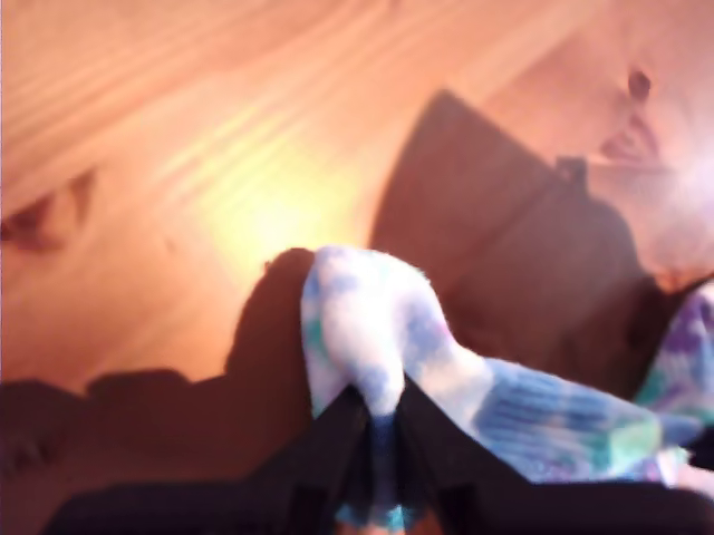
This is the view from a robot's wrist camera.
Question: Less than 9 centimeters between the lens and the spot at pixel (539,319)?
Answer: no

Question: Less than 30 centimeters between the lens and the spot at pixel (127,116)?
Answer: yes

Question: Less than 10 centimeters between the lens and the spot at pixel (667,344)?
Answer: no

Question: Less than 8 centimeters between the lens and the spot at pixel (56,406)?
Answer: no

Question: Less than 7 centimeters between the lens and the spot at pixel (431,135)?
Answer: no

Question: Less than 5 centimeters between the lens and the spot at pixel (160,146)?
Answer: no

